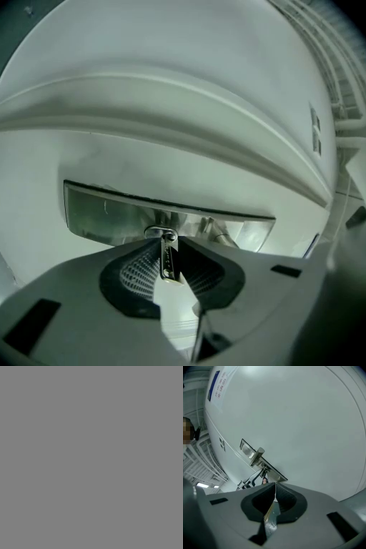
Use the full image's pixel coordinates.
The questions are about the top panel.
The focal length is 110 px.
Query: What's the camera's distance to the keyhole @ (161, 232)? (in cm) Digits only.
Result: 11.5
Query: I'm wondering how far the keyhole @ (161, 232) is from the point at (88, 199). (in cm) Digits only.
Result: 8.7
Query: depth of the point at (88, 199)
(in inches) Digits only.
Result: 3.3
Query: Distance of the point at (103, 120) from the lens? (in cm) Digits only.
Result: 9.4
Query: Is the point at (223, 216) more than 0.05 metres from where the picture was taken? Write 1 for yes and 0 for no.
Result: 1
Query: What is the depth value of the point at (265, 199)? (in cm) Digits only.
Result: 14.4
